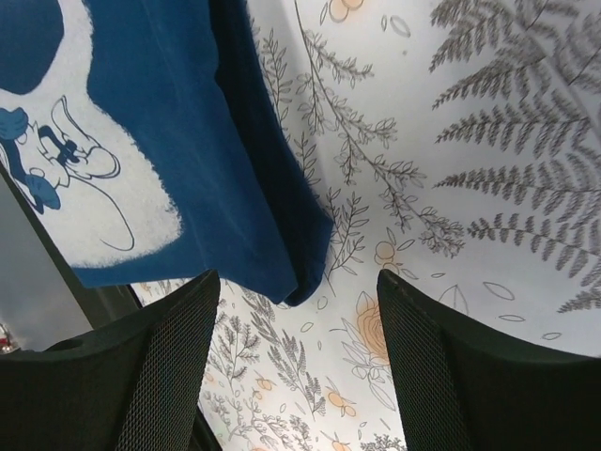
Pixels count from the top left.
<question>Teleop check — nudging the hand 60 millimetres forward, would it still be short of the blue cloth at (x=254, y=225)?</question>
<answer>no</answer>
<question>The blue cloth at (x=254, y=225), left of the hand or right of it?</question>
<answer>left</answer>
